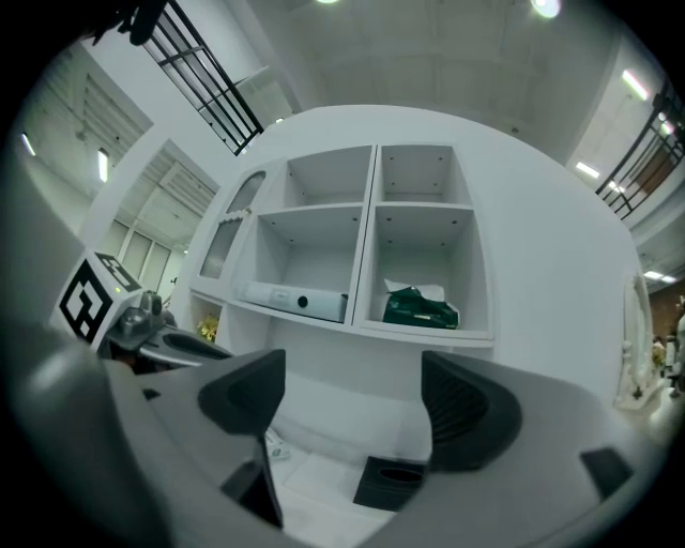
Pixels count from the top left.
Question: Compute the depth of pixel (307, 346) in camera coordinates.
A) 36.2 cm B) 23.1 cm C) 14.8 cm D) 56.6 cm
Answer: D

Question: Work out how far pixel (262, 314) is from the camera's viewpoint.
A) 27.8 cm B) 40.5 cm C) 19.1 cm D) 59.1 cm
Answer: D

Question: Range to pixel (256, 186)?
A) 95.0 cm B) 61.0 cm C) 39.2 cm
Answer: B

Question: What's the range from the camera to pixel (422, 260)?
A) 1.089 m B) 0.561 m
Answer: B

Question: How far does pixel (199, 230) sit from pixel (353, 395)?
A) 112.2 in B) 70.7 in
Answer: B

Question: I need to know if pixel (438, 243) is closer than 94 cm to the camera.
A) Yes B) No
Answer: A

